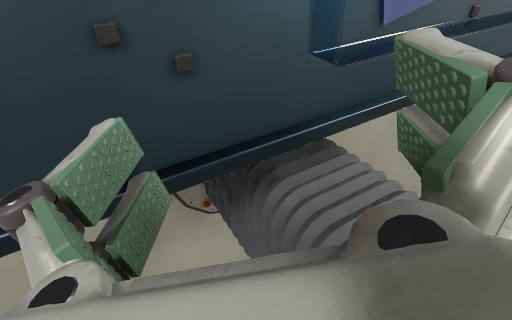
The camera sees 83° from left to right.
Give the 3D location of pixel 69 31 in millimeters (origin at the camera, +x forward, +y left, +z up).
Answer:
(225, 145, 100)

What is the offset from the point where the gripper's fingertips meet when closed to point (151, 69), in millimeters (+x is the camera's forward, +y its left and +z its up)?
(140, 100, 72)

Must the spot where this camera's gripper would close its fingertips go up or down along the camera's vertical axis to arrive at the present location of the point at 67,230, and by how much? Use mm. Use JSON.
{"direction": "down", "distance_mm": 29}

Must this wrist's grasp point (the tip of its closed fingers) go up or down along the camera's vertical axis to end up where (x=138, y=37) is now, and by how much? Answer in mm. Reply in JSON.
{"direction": "up", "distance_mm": 94}

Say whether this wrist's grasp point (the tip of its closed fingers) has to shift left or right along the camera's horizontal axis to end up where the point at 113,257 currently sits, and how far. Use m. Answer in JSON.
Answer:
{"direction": "left", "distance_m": 0.056}

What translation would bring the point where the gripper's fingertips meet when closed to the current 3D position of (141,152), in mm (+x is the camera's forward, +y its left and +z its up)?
(4, 56, -9)

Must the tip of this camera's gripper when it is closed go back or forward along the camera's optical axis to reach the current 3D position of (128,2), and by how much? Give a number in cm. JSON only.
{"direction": "forward", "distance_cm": 10.7}

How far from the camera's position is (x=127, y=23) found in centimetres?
24.2

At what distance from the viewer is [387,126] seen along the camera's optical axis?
6.637 feet

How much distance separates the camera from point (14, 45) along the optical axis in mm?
213

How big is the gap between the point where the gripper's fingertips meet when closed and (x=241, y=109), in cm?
21.8

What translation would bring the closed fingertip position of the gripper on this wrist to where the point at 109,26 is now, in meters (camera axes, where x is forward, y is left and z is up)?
(0.102, 0.120, 0.094)

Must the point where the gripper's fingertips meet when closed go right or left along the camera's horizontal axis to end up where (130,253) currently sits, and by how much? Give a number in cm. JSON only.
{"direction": "left", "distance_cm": 5.2}

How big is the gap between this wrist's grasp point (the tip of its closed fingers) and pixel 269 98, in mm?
233

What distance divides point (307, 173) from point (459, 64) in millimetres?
598

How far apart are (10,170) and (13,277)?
1.310 metres

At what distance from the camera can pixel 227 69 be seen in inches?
12.08

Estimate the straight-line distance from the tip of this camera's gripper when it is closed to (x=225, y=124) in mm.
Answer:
216

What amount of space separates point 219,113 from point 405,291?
1.017 ft

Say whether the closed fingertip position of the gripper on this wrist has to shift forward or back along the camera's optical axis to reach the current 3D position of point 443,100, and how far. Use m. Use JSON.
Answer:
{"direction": "back", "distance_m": 0.047}
